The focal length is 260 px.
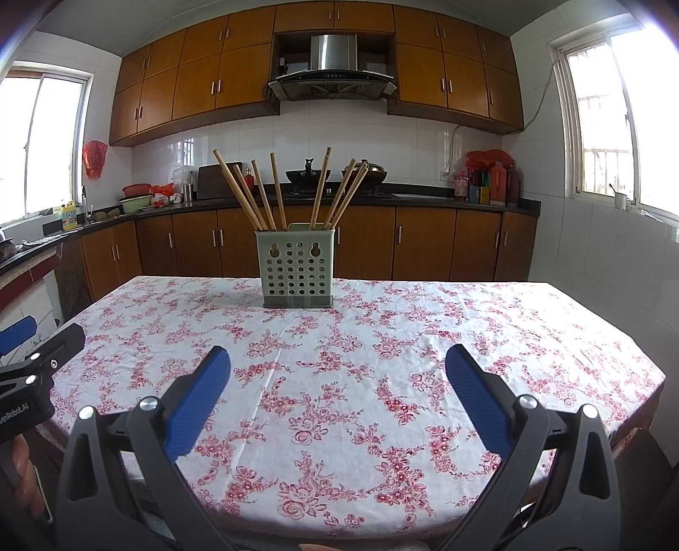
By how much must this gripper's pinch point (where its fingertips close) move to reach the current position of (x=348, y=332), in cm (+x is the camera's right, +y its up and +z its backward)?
(1.4, -4.9, -26.2)

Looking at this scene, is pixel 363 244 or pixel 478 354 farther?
pixel 363 244

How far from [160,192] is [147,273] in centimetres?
76.5

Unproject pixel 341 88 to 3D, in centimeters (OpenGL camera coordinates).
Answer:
(2.1, 136.0, -152.7)

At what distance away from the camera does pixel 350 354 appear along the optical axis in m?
0.340

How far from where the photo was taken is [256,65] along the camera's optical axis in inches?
52.99

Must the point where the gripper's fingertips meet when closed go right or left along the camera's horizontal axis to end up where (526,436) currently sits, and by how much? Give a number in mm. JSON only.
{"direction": "right", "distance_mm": 52}

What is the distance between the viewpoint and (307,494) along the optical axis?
15.2 cm

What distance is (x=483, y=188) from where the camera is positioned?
5.895ft

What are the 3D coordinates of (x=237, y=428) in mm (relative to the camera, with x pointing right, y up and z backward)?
(-99, -149, -211)

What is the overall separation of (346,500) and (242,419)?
0.132 metres

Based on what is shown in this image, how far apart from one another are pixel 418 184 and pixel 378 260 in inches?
34.36

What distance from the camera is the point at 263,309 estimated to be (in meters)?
0.461

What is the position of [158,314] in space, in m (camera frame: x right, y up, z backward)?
(-0.346, -0.073, -0.411)

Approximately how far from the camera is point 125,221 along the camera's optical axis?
1.410 m

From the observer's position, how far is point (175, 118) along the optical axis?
1.450 metres

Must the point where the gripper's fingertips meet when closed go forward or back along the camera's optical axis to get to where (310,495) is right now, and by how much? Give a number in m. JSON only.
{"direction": "forward", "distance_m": 0.022}

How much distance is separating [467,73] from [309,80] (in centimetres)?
120.8

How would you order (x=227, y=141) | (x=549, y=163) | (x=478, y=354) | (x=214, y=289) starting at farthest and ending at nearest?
(x=227, y=141)
(x=549, y=163)
(x=214, y=289)
(x=478, y=354)

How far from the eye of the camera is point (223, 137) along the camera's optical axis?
186.0 centimetres

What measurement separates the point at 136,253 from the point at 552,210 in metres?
3.109

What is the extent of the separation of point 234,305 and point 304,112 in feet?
6.360

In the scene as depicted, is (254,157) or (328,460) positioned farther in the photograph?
(254,157)

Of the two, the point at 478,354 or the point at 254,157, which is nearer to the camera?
the point at 478,354

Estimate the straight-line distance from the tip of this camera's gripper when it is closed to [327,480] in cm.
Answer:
13.7

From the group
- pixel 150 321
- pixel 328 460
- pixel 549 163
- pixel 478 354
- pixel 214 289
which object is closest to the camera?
pixel 328 460

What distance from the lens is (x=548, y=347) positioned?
0.316 meters
